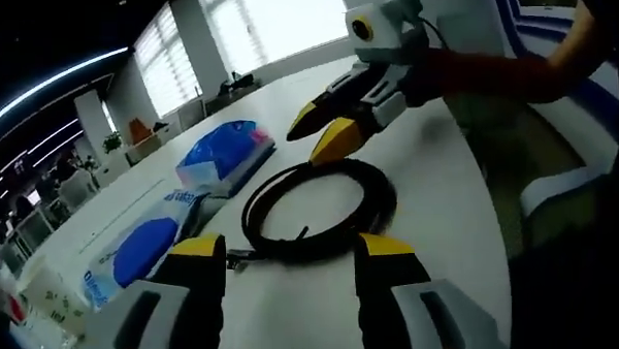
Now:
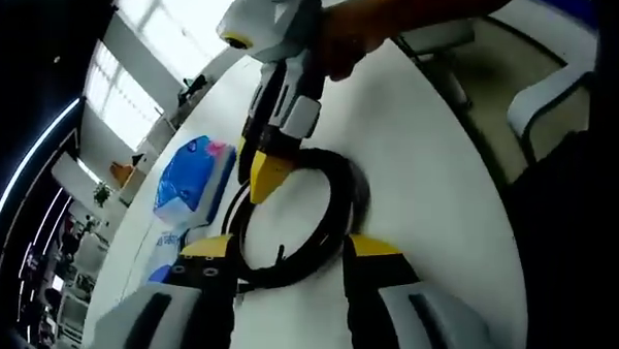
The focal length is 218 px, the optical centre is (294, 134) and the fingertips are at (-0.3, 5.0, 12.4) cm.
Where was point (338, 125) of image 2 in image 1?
[385, 148]
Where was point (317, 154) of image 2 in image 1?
[357, 165]
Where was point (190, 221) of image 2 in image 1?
[213, 187]
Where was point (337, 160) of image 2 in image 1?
[376, 174]
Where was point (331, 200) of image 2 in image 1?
[363, 201]
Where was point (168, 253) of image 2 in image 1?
[176, 208]
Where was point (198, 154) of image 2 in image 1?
[242, 134]
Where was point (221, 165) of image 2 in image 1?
[258, 152]
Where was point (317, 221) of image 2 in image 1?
[347, 213]
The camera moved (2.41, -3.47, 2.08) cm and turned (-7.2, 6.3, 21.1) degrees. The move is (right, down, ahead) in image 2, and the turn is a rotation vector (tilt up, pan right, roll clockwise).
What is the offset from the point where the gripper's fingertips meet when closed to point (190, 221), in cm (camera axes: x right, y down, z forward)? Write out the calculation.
In image 1: (213, 187)
Lens distortion: too large to triangulate
Depth ≈ 23.5 cm
Right of the camera ≈ -13.0 cm
Down from the camera ≈ 10.9 cm
From the fingertips = (right, down, depth) − fingertips = (-13.0, 10.9, 23.5) − (-0.3, 5.0, 12.4) = (-12.7, 5.9, 11.1) cm
Between the fingers? no
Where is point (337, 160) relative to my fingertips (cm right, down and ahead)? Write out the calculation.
In image 1: (376, 174)
Lens distortion: small
With the camera's turn undone = (376, 174) rotated by (7.2, -6.3, -21.1) degrees = (353, 119)
Disparity in y = 119 − 160 = -41 px
Pixels from centre = 119 − 134 = -15 px
Depth = (focal length × move down − pixels from centre × move ahead) / disparity = (218 × (-3.47) − (-15) × 2.08) / (-41) = (-756.46 − (-31.2)) / (-41) = -725.26 / (-41) = 17.7 cm
Right of the camera = (x − centre x) × depth / focal length = (337 − 294) × 17.7 / 218 = 3.5 cm
Down from the camera = (y − centre y) × depth / focal length = (160 − 134) × 17.7 / 218 = 2.1 cm
From the fingertips = (right, down, depth) − fingertips = (3.5, 2.1, 17.7) − (-0.3, 5.0, 12.4) = (3.8, -2.9, 5.3) cm
Between the fingers? no
